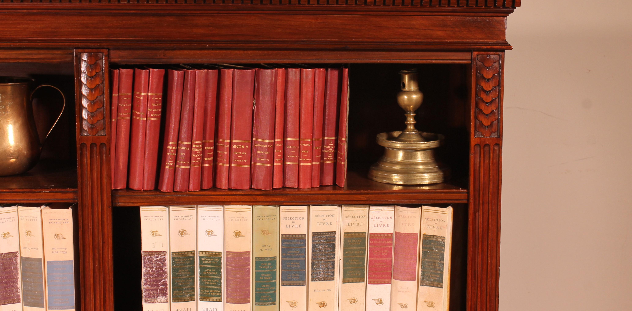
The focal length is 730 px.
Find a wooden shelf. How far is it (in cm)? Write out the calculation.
Pixel: (304, 197)
Edges: (112, 197), (466, 192)
Apparent size = √((466 − 112)² + (197 − 192)²) = 354 px
Actual size ≈ 58.8 cm
Depth = focal length × actual size ÷ apparent size = 730 × 58.8 ÷ 354 = 121.3 cm
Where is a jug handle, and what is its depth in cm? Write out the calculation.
Pixel: (60, 113)
Edges: (40, 147), (50, 85)
Apparent size = √((50 − 40)² + (147 − 85)²) = 63 px
Actual size ≈ 11.1 cm
Depth = focal length × actual size ÷ apparent size = 730 × 11.1 ÷ 63 = 128.6 cm
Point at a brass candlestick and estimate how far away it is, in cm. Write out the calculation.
Pixel: (407, 144)
Edges: (406, 184), (411, 69)
Apparent size = √((411 − 406)² + (184 − 69)²) = 115 px
Actual size ≈ 20.1 cm
Depth = focal length × actual size ÷ apparent size = 730 × 20.1 ÷ 115 = 127.6 cm
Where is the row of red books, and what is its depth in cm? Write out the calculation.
Pixel: (229, 128)
Edges: (112, 130), (345, 126)
Apparent size = √((345 − 112)² + (130 − 126)²) = 233 px
Actual size ≈ 38.8 cm
Depth = focal length × actual size ÷ apparent size = 730 × 38.8 ÷ 233 = 121.6 cm
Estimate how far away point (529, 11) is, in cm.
151.6
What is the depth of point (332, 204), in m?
1.228
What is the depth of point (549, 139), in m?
1.543
